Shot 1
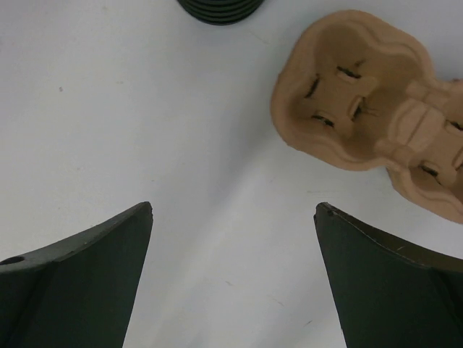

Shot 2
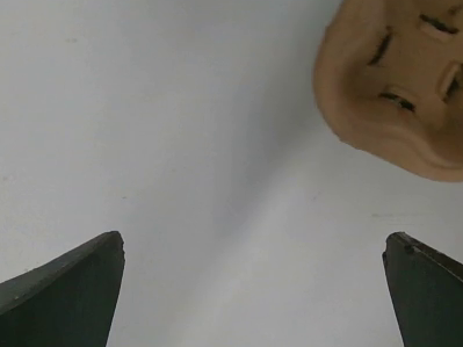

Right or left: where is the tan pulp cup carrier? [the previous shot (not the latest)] Right
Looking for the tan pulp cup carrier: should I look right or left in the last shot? Right
